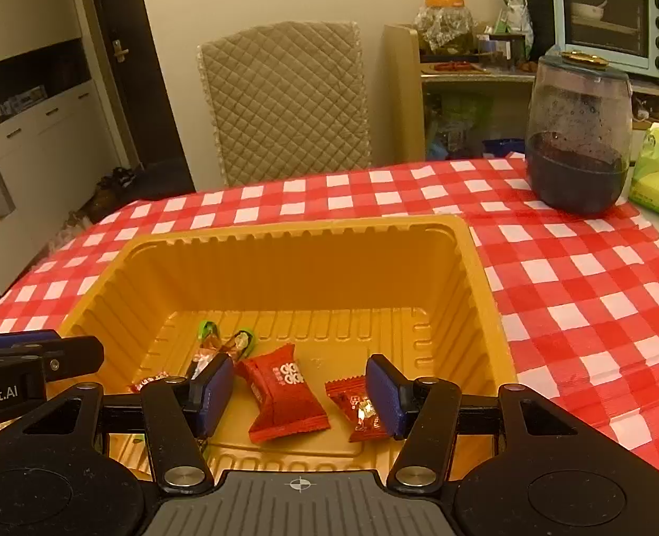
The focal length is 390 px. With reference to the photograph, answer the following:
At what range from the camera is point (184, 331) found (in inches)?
12.01

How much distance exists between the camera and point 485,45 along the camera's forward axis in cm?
83.1

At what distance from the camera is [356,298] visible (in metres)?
0.298

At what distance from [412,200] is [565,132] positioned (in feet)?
0.619

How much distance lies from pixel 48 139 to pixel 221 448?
101.25 inches

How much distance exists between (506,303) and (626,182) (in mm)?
300

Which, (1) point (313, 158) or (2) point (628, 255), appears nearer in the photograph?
(2) point (628, 255)

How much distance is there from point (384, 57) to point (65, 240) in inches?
79.43

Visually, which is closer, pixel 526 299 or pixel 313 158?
pixel 526 299

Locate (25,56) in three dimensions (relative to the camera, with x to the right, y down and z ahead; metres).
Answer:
(-1.912, -1.369, 1.680)

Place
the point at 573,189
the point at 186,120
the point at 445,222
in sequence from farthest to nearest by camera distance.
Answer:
the point at 186,120
the point at 573,189
the point at 445,222

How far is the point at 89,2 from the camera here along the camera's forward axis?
2.053 meters

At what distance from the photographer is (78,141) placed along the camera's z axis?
2.231 meters

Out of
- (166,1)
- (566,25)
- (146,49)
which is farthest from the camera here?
(146,49)

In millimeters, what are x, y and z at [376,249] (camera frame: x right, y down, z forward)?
(34, -13, 281)

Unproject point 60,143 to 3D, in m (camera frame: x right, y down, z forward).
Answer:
(-1.740, -0.821, 2.046)

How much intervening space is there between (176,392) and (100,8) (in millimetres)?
3330

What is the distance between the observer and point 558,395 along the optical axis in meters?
0.211

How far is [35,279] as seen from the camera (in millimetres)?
397

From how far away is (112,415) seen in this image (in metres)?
0.078

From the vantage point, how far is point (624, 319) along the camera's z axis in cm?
24.6

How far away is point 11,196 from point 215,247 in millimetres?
2170

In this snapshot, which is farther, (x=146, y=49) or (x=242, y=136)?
(x=146, y=49)
